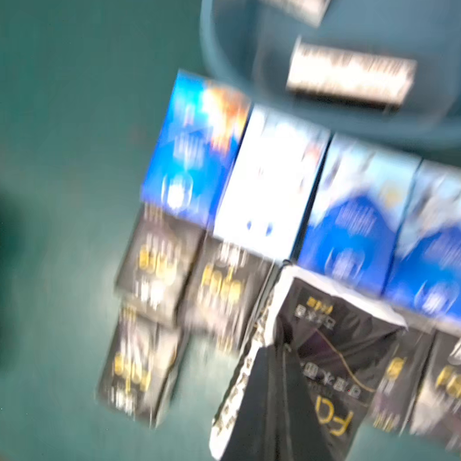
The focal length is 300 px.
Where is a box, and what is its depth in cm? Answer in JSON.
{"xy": [368, 175], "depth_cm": 17.9}
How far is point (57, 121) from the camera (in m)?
0.236
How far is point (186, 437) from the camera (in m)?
0.211
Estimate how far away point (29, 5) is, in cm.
24.5
